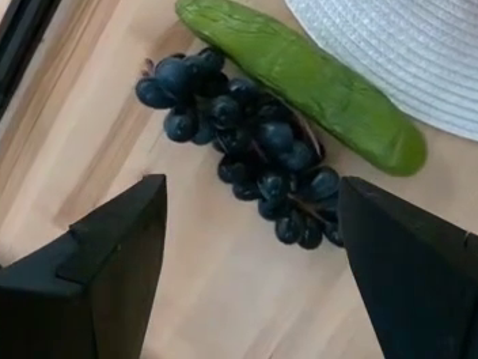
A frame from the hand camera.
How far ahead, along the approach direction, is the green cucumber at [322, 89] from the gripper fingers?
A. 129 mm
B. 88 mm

A.

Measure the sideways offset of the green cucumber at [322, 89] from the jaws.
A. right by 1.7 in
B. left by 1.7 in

A.

